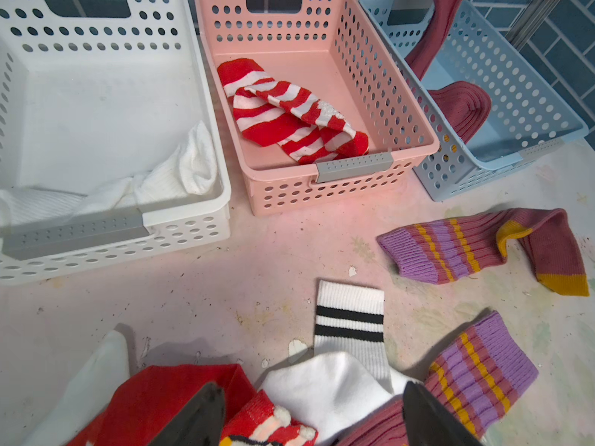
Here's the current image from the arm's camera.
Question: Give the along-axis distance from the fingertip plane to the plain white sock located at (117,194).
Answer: Roughly 173 mm

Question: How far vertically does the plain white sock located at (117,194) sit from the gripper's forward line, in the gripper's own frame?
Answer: 16 mm up

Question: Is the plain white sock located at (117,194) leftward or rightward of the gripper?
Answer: Left

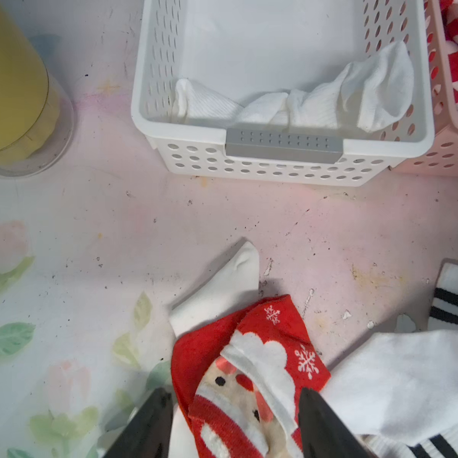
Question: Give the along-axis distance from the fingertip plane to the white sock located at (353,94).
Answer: Roughly 191 mm

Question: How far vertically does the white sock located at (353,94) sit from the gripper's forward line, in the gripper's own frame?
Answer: 97 mm up

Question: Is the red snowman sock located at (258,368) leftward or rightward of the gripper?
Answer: Right

